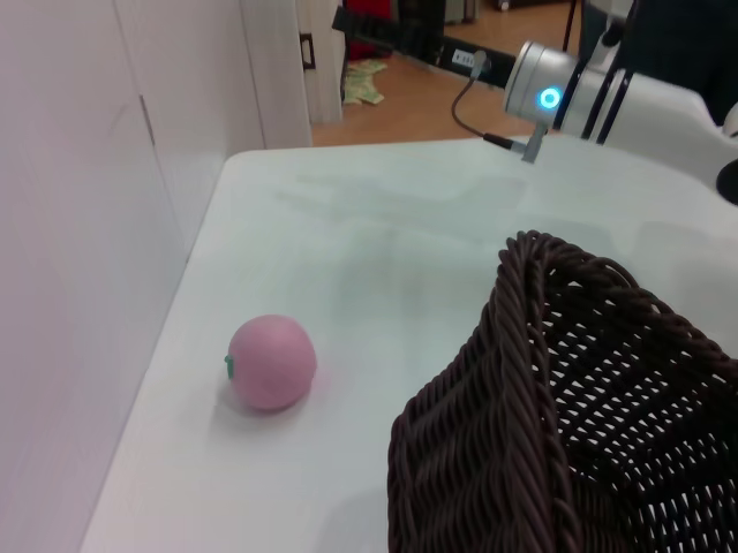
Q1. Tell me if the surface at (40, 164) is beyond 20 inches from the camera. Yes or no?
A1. no

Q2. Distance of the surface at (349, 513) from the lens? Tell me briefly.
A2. About 16.8 inches from the camera.

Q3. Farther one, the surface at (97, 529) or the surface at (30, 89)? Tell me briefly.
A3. The surface at (97, 529) sits farther back.

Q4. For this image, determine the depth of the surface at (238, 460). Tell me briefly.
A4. It's roughly 18.3 inches from the lens.

